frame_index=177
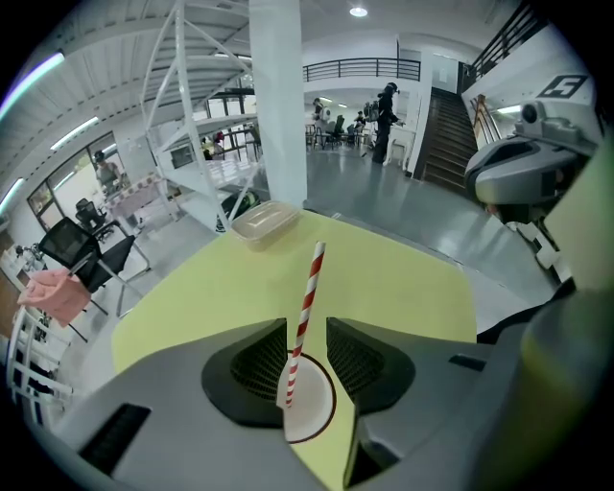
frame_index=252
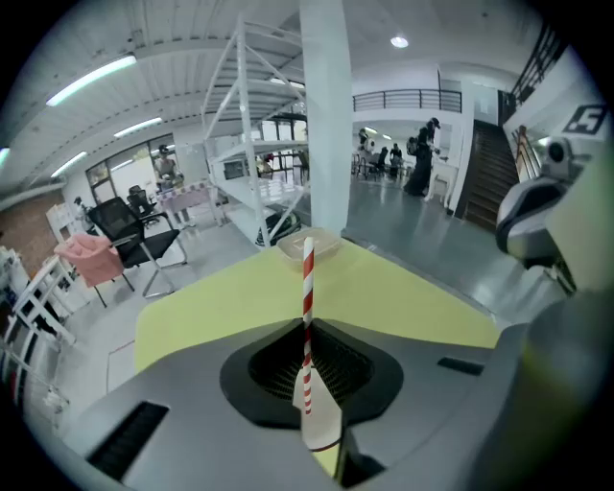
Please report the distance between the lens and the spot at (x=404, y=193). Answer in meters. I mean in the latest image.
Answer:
Approximately 2.53 m
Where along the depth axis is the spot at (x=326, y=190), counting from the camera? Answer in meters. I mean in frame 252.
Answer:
Approximately 1.01 m
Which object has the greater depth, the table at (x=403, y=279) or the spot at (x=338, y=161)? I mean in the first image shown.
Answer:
The spot at (x=338, y=161)
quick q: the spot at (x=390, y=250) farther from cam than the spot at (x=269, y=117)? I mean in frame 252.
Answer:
No
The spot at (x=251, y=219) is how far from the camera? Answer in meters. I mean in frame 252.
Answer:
Approximately 1.87 m
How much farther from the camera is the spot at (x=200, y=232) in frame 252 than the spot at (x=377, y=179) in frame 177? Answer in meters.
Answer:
0.36 m
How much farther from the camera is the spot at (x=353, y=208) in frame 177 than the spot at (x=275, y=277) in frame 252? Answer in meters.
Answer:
0.87 m
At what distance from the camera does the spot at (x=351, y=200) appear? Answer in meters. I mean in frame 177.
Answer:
Approximately 1.31 m
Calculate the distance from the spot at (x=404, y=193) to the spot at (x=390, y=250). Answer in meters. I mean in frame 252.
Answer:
Approximately 2.32 m
